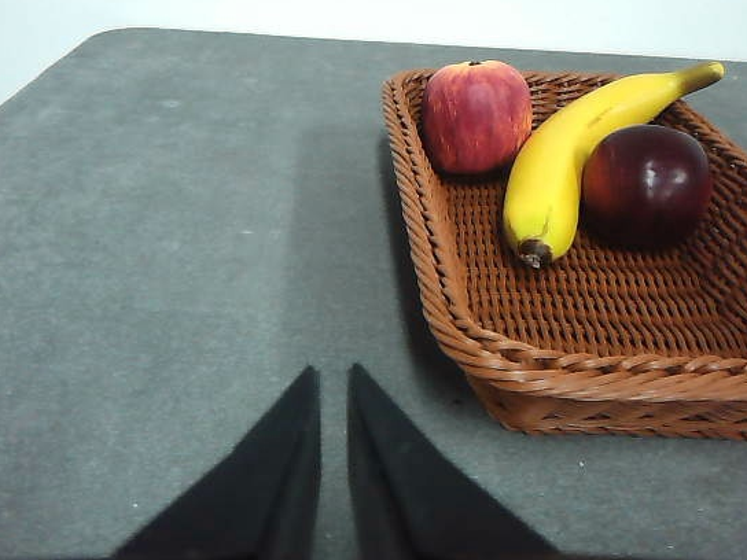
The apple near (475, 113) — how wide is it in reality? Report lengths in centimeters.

6.6 centimetres

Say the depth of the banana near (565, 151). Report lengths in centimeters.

36.1 centimetres

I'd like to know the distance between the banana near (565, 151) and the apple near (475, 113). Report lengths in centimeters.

5.6 centimetres

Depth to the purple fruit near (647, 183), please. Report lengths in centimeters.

32.2 centimetres

